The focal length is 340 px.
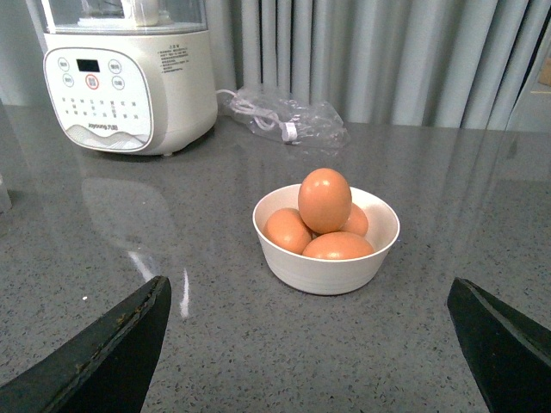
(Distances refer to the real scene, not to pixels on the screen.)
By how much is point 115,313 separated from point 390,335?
20.1cm

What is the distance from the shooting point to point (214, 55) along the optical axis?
62.7 cm

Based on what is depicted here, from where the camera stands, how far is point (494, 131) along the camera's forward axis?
0.619 metres

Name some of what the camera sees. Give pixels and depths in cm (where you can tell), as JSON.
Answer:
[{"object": "white bowl", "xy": [327, 275], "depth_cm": 24.1}, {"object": "white cable", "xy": [289, 134]}]

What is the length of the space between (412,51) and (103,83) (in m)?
0.502

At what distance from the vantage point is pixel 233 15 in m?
0.604

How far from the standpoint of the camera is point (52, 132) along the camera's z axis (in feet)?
1.979

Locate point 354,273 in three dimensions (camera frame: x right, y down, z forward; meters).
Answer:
(0.055, 0.044, 0.242)

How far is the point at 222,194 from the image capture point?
1.323ft

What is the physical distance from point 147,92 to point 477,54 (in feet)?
1.758

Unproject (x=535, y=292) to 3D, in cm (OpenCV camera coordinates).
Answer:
(20.6, 6.5, 26.9)

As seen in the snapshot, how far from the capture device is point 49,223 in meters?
0.350

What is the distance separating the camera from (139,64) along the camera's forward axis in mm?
399

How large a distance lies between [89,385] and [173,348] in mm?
172

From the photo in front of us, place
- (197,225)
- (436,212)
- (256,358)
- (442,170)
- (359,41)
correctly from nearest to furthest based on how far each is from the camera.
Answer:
(256,358) < (197,225) < (436,212) < (442,170) < (359,41)

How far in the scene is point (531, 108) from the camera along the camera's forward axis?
2.000 feet

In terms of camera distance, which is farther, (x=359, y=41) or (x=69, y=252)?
(x=359, y=41)

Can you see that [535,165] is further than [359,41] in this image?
No
